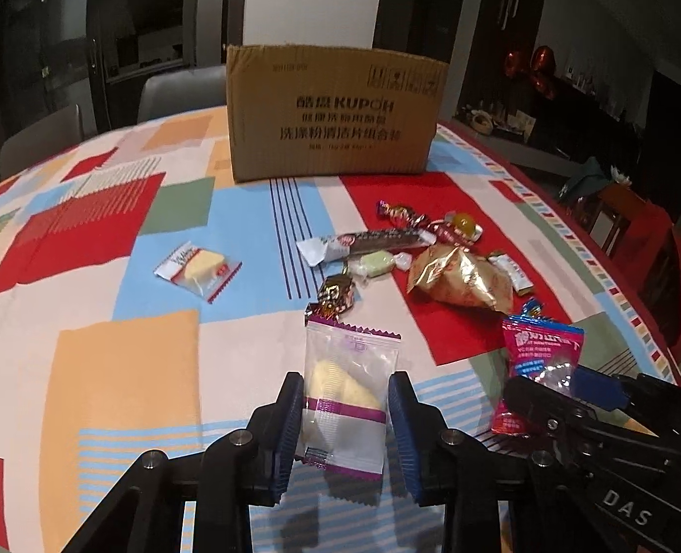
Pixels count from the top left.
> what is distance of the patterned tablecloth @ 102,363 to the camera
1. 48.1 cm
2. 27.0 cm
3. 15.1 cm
3
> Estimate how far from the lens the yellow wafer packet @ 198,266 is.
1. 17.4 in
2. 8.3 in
2
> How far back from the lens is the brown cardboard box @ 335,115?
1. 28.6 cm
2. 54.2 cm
1
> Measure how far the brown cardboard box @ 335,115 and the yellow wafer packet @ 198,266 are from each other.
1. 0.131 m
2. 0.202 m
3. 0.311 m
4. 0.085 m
2
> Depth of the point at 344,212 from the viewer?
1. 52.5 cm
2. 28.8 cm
2
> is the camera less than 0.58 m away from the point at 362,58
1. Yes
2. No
1
